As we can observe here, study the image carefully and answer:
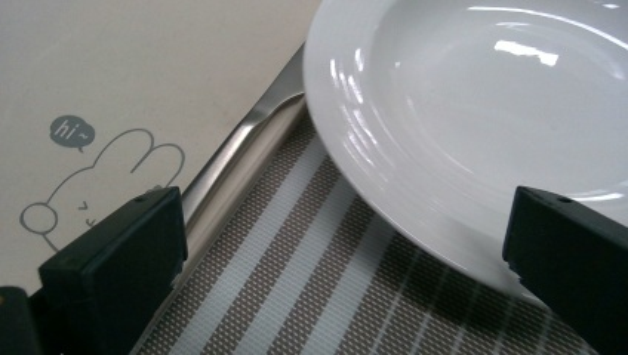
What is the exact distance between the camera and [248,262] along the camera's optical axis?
13.7 cm

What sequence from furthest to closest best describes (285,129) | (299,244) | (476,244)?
1. (285,129)
2. (299,244)
3. (476,244)

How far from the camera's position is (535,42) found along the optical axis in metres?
0.171

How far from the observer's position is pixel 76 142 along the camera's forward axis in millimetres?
172

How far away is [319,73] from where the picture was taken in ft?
0.464

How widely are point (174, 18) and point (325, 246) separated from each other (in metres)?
0.178

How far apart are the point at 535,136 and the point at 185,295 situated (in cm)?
17.2

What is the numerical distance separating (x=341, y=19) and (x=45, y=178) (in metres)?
0.171

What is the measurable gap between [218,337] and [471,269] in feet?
0.317

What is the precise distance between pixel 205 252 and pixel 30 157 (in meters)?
0.119

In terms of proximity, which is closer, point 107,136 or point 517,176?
point 517,176

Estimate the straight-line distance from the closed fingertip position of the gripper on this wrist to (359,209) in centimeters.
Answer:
3.5

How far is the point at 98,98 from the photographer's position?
0.184 m

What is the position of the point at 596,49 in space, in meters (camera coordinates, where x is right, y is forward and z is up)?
(0.146, 0.166, 0.066)

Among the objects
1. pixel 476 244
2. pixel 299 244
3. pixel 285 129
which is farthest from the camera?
pixel 285 129

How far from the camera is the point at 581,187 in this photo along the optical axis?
138mm

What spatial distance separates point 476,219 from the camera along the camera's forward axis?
114mm

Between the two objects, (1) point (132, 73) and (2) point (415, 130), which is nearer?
(2) point (415, 130)

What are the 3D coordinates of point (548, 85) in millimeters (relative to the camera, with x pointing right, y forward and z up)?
(118, 161, 46)

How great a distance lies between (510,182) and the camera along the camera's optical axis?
141mm

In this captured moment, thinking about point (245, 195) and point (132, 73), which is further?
point (132, 73)

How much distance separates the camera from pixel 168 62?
0.629ft

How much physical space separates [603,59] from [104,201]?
26.0cm

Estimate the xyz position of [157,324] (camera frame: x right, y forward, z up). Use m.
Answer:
(-0.063, 0.129, -0.060)

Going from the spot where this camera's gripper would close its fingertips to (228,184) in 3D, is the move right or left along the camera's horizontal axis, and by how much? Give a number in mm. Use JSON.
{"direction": "left", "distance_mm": 49}

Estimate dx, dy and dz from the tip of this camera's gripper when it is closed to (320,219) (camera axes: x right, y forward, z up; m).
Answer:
(-0.006, 0.031, -0.012)

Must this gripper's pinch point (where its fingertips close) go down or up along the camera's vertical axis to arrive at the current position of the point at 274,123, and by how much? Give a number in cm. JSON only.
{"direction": "up", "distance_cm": 3.4}
